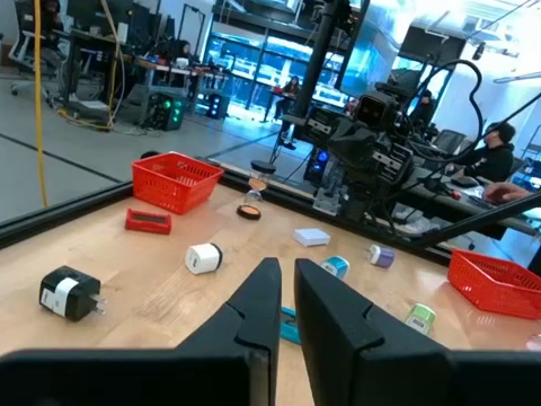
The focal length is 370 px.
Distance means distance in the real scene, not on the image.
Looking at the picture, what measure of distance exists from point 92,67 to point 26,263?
14.380 ft

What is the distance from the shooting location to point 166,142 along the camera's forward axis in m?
4.02

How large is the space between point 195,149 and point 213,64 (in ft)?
3.90

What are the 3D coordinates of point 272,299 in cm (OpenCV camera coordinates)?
(0.0, 2.0, 7.8)

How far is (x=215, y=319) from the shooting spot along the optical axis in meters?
0.07

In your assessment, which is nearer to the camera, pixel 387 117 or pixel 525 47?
pixel 387 117

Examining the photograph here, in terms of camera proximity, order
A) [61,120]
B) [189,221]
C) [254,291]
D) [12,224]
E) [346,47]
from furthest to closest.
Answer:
[61,120] > [346,47] > [189,221] > [12,224] > [254,291]

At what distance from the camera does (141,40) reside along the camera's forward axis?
3864 millimetres

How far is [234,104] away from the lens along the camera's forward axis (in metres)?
4.68

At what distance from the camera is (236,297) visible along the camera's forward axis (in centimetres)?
7.9

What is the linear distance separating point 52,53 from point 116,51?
0.68 metres

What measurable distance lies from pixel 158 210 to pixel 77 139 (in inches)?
131.33

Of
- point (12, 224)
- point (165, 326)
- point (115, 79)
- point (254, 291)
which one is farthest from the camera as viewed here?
point (115, 79)

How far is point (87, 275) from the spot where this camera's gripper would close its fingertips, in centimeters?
27.0

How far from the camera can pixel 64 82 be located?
3791 mm

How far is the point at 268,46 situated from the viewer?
4.39 meters

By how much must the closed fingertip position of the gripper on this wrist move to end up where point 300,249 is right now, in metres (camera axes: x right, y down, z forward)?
(0.043, 0.055, 0.482)

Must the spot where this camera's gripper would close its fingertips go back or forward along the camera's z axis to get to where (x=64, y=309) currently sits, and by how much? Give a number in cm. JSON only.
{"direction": "forward", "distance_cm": 18.7}

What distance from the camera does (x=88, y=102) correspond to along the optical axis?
4.07 m

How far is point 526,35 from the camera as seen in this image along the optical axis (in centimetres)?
384.4

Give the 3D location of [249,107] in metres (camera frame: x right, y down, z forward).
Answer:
(-0.271, -1.208, 4.652)

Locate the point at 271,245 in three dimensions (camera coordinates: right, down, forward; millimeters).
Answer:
(0, 67, 577)

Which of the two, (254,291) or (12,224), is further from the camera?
(12,224)

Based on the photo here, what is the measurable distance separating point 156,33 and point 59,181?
7.296 feet

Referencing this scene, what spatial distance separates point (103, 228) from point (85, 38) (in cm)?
393.9

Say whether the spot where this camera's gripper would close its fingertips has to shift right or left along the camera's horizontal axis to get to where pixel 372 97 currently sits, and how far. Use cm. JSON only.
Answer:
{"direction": "right", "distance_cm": 15.4}

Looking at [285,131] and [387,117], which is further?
[285,131]
